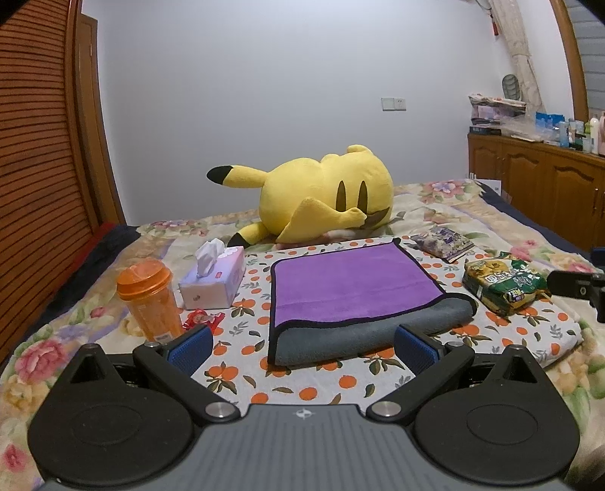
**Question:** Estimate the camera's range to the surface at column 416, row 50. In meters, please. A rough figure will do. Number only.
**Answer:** 1.38

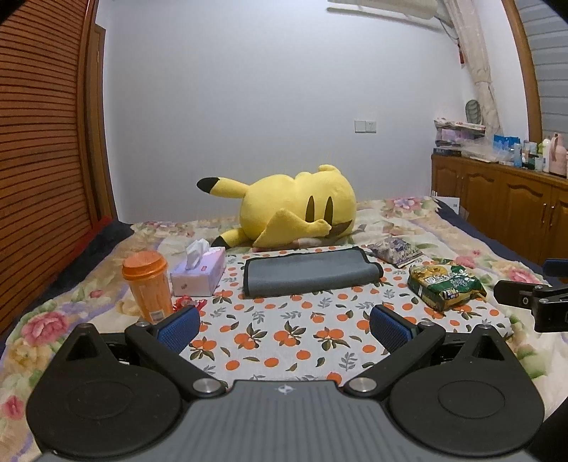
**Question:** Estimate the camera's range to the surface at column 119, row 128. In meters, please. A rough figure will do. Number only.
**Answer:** 1.56

